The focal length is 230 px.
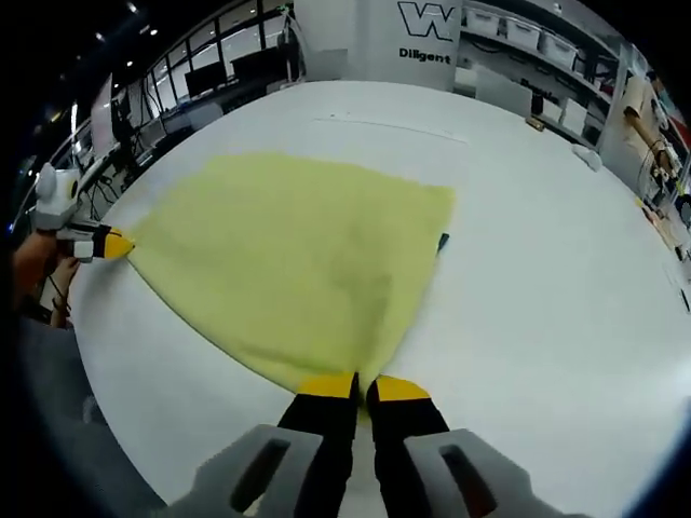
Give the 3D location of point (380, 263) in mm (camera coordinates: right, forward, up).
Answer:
(15, 152, 5)

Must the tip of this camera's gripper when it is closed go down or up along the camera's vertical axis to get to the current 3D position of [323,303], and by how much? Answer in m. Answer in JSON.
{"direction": "up", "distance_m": 0.035}

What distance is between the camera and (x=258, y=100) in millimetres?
606

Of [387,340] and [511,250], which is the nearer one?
[387,340]

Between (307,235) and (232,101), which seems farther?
(232,101)

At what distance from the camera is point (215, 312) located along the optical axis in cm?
13.7

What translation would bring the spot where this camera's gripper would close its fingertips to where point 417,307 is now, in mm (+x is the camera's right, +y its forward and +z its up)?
(27, 17, 32)

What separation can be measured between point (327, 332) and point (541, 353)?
0.155 m

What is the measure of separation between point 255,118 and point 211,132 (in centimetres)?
13.5

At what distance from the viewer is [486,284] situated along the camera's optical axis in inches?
6.09

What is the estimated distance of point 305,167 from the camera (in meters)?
0.241

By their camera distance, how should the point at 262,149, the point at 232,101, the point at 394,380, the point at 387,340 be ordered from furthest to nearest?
1. the point at 232,101
2. the point at 262,149
3. the point at 387,340
4. the point at 394,380

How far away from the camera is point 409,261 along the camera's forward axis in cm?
15.5

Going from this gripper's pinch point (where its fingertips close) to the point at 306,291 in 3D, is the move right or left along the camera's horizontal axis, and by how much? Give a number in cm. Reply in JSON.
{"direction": "left", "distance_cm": 4.5}

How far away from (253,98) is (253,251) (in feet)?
7.867

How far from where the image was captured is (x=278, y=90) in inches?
66.59

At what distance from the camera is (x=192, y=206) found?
21.7cm

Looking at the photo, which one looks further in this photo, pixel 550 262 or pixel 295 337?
pixel 550 262

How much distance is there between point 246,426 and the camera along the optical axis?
0.333ft

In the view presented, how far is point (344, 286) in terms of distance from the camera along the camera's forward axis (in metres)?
0.147

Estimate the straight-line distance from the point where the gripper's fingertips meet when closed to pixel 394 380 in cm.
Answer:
3.0

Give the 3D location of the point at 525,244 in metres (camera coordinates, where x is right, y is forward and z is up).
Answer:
(0.163, 0.178, 0.026)

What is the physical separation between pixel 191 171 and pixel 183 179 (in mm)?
29

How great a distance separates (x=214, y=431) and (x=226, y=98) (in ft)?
7.637

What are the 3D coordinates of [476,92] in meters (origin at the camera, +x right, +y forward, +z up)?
(0.834, 1.069, 1.260)

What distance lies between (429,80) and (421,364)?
8.607ft

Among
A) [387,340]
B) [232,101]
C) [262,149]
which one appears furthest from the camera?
[232,101]
